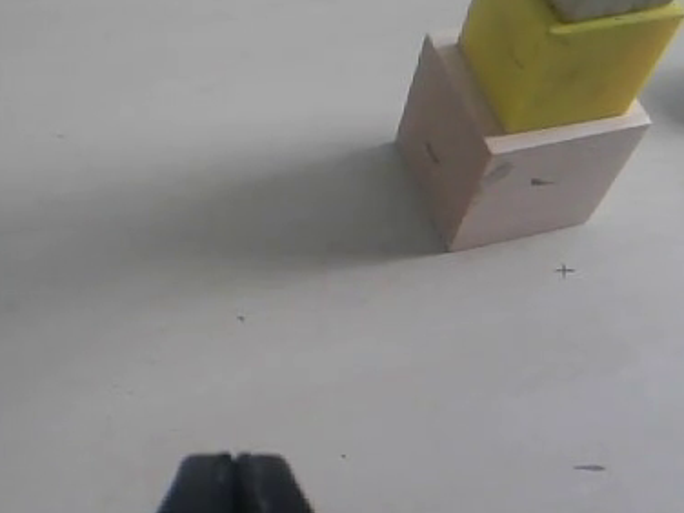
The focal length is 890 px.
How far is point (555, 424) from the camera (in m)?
0.413
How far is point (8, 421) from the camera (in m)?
0.407
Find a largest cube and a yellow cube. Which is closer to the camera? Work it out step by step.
Largest cube: pixel (497, 186), depth ≈ 42.0 cm
Yellow cube: pixel (546, 70), depth ≈ 37.1 cm
Depths: 37.1 < 42.0
Closer to the camera: yellow cube
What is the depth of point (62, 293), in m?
0.443
